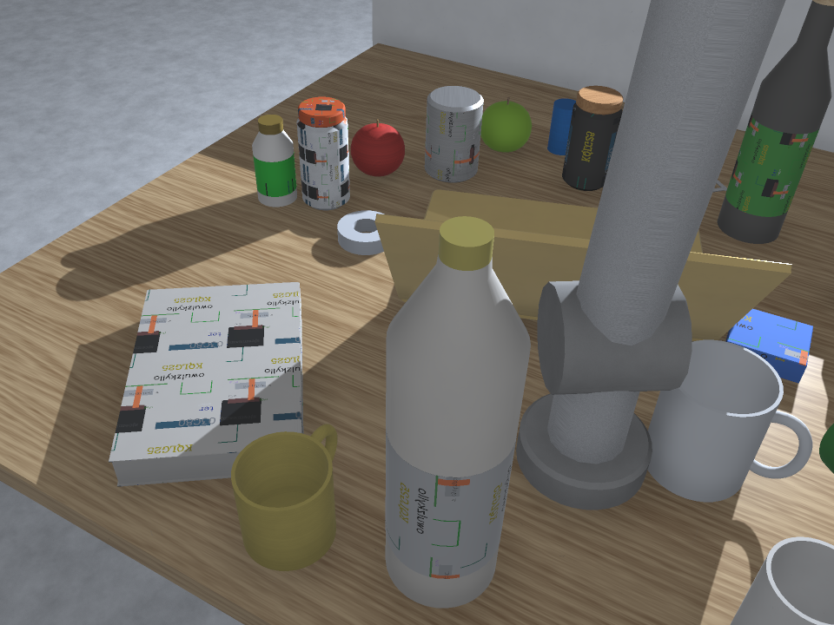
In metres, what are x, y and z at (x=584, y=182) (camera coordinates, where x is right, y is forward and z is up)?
(0.224, 1.059, 0.174)

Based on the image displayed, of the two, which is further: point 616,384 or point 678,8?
point 616,384

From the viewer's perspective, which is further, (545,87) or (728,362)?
(545,87)

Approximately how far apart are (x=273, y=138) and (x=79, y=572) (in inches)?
32.48

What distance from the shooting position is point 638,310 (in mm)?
548

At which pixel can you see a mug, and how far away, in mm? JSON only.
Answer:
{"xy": [716, 439], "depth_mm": 631}

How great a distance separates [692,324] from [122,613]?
3.265ft

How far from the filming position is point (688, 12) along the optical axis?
402mm

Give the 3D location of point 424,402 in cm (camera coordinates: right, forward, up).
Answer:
(0.4, 46.2, -5.2)

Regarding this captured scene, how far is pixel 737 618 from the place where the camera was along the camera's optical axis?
1.829 ft

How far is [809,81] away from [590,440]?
1.653 feet

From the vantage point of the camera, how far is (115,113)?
8.552ft

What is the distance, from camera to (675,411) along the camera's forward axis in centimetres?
64.4

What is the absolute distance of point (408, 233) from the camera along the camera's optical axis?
0.686 m

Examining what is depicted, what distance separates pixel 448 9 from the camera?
135.5 centimetres

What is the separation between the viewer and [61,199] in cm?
219.4

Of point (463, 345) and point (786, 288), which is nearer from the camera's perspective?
point (463, 345)

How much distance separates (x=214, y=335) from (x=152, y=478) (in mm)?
158
